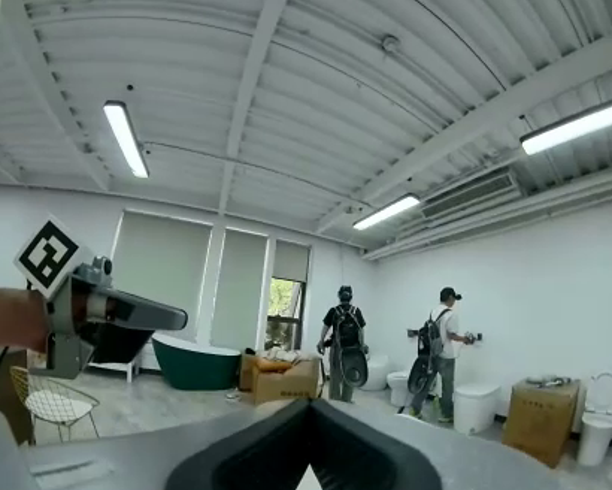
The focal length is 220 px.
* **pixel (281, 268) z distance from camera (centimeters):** 398
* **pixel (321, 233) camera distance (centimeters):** 407
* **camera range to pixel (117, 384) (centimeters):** 196
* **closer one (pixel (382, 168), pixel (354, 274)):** pixel (382, 168)
